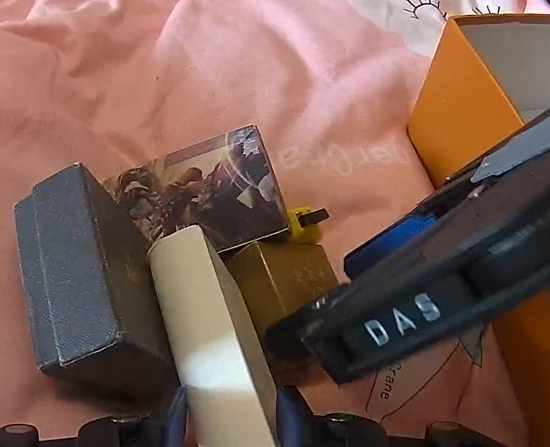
From the lens, the picture-printed box located at (209, 195) is about 9.0 in away.
The distance between the lens and the open orange box located at (461, 124) is 11.1 in.
Of the pink bedspread located at (119, 66) and the dark grey box located at (80, 285), the lower depth value goes to the dark grey box.
From where the picture was taken, the long white box located at (219, 343) is about 5.8 in away.
Along the camera's viewing axis, the point at (137, 305) is 5.9 in out.
From the viewpoint of this photo, the point at (132, 431) is 3.9 in away.
